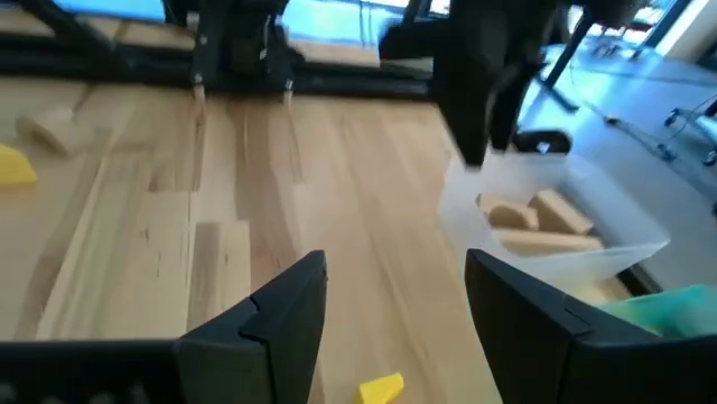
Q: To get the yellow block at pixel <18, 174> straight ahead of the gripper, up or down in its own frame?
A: Down.
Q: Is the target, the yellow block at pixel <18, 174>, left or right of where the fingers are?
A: Left.
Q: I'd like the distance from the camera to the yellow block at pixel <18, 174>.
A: 11.7 in.
